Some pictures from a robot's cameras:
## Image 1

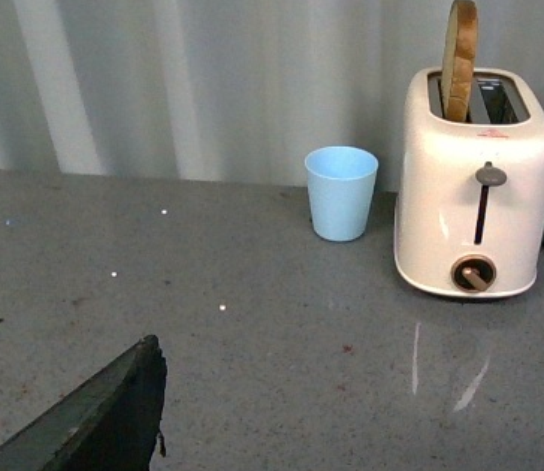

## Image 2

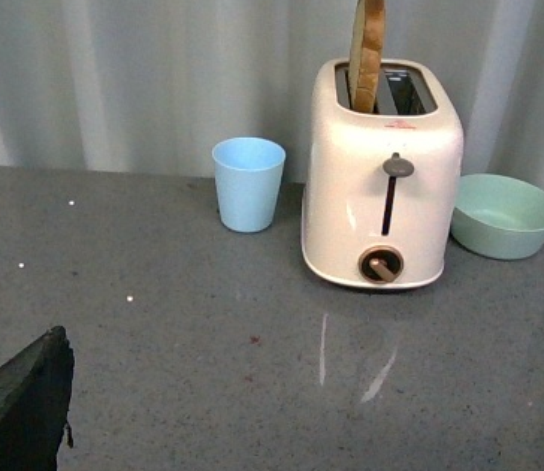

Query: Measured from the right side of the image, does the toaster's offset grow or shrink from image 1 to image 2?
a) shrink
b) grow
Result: b
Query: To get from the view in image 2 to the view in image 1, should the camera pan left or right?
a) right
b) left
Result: b
